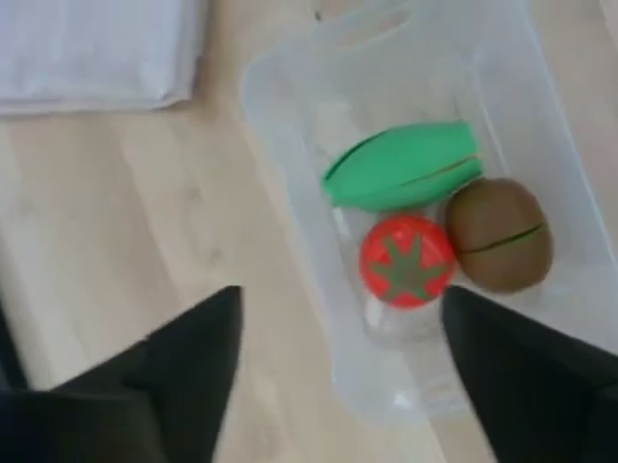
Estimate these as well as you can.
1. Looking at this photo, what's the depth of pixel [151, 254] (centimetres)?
31.2
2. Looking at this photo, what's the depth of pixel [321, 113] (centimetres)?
28.0
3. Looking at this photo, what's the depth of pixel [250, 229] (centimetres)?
29.3
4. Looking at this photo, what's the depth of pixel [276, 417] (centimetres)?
29.1
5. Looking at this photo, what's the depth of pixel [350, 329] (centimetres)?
27.8
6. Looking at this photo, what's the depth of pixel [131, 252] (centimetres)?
31.5
